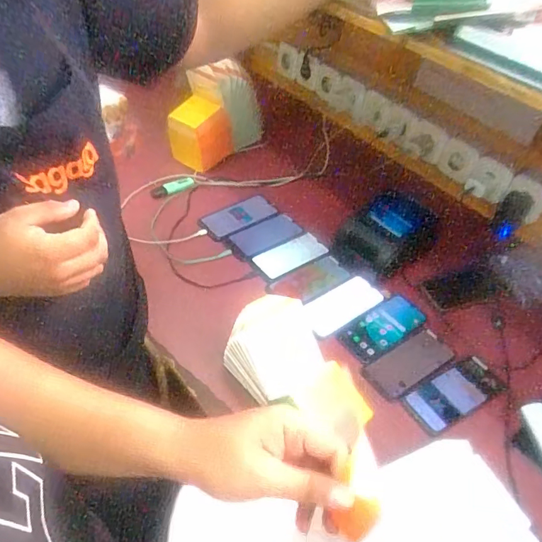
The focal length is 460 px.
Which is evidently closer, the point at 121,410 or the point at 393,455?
the point at 121,410

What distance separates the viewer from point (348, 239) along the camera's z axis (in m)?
0.98

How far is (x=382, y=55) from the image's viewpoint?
115.0cm

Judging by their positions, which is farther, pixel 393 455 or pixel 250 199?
pixel 250 199

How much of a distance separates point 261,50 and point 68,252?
4.037 feet

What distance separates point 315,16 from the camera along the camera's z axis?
3.933ft

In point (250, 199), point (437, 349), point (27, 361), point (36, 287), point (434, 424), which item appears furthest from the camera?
point (250, 199)

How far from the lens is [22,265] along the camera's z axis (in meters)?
0.45

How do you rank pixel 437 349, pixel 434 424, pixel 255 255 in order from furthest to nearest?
pixel 255 255, pixel 437 349, pixel 434 424

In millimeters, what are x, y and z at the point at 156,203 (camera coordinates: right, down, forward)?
(-262, -149, 1069)

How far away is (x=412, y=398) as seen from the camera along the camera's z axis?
28.96 inches

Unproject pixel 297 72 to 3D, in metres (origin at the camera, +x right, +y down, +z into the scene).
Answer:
(0.068, -0.537, 1.367)

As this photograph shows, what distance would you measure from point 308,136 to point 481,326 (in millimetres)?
627

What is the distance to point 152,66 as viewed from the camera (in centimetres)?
81.4

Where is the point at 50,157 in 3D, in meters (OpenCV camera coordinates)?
(-0.240, -0.120, 0.510)

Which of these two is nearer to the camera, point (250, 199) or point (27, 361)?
point (27, 361)

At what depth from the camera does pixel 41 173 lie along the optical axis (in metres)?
0.51

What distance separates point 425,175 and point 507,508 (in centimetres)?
75.8

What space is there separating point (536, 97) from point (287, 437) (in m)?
0.49

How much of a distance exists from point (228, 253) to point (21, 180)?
0.52 meters

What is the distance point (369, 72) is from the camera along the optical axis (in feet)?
3.96

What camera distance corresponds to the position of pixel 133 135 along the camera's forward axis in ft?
3.84

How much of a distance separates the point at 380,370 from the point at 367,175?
1.941 feet
